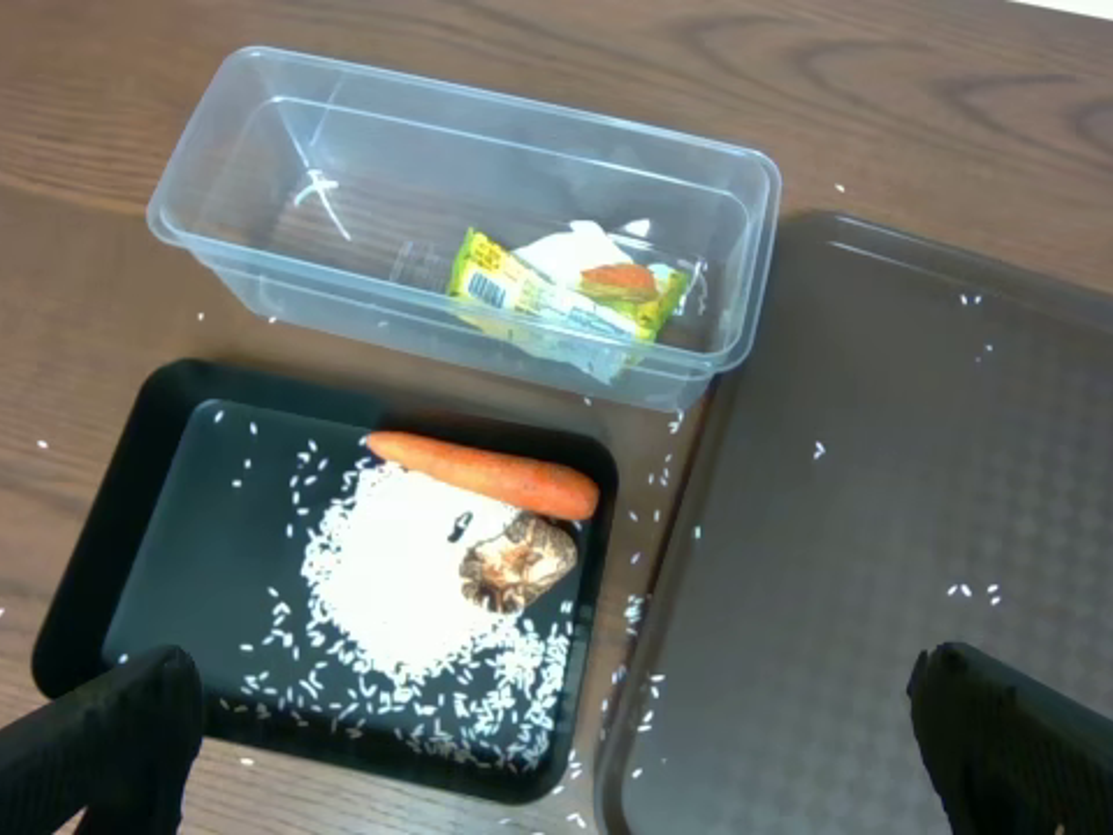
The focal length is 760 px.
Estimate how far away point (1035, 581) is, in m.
0.42
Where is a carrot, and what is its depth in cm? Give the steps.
Pixel: (539, 485)
Edge pixels: (368, 444), (597, 501)
Apparent size = √((597 - 368)² + (501 - 444)²) = 236 px
True size ≈ 13.5 cm
Depth = focal length · true size / apparent size = 760 · 13.5 / 236 = 43.5 cm
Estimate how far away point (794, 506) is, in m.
0.43
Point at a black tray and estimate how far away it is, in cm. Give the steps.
Pixel: (182, 555)
Edge pixels: (90, 519), (590, 630)
Apparent size = √((590 - 90)² + (630 - 519)²) = 512 px
True size ≈ 27.6 cm
Depth = focal length · true size / apparent size = 760 · 27.6 / 512 = 41.0 cm
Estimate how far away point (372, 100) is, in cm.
43.6
